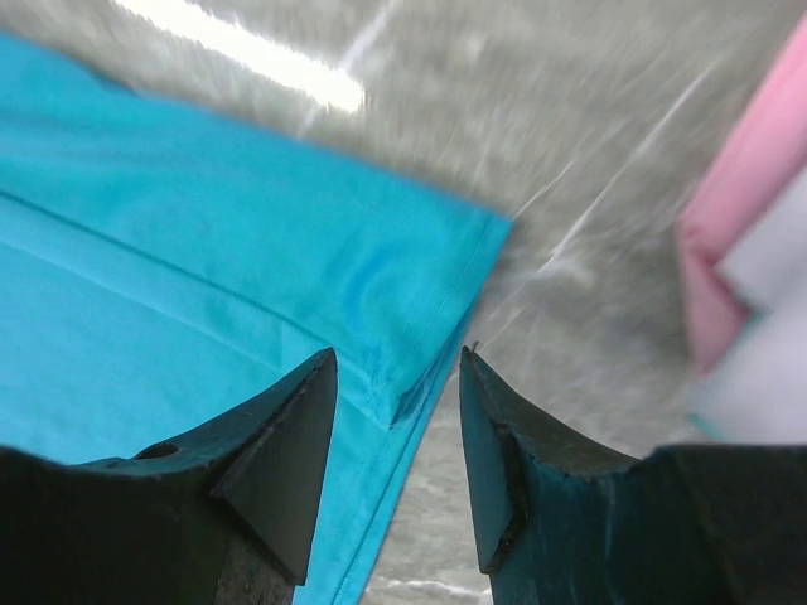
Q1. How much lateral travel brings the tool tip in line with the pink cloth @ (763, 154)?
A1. 12.9 centimeters right, more or less.

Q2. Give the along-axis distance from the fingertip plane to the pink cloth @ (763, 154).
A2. The pink cloth @ (763, 154): 7.1 centimeters.

